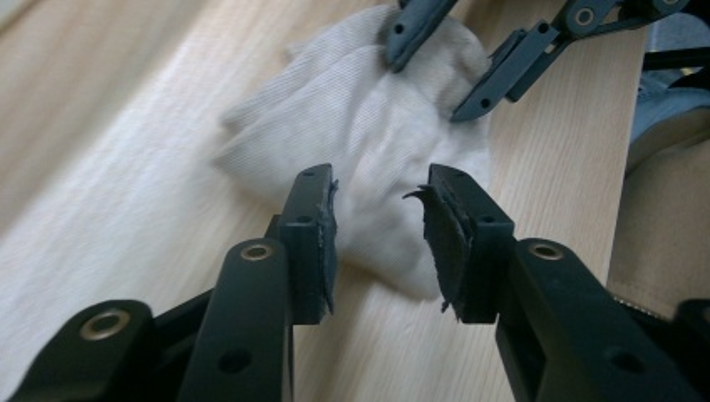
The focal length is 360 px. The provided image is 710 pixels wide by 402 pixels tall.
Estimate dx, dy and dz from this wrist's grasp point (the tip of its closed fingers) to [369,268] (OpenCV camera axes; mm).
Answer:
(-5, 15, 9)

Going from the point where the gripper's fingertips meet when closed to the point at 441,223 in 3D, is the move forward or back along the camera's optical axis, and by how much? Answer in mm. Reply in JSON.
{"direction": "back", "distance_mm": 27}

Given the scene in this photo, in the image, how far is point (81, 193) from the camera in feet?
0.368

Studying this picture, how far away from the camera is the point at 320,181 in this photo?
8.8 centimetres

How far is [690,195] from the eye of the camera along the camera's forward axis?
0.184 metres

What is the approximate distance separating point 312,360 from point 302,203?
0.061 m

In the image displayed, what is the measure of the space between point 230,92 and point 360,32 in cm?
5.2

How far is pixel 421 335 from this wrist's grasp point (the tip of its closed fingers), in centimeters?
4.3

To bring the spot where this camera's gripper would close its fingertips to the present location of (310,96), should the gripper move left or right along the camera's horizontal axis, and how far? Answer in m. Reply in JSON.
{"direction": "left", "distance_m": 0.022}

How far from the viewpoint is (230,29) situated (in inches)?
5.49

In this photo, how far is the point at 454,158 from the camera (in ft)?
0.416

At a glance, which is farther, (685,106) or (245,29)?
(685,106)

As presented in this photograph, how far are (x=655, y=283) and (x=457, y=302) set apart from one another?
5.80 inches

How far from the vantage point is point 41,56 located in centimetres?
12.0

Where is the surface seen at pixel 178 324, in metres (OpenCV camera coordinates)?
(-0.031, 0.021, 0.063)

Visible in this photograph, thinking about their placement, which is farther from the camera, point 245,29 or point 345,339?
point 245,29

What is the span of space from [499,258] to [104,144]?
0.123 meters

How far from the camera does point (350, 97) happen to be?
0.110 meters

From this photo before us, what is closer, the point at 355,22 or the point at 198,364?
the point at 198,364

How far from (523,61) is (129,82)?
136 millimetres

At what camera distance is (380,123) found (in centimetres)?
11.6

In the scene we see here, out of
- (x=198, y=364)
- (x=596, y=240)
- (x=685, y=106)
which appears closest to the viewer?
(x=198, y=364)

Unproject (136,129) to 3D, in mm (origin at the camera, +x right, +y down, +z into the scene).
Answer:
(-73, -24, 121)

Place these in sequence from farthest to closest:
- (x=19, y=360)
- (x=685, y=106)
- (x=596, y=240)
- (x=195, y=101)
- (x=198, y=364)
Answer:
(x=685, y=106), (x=596, y=240), (x=195, y=101), (x=19, y=360), (x=198, y=364)

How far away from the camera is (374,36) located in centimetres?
13.3

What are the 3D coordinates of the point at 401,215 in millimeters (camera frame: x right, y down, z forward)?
(13, 4, 107)
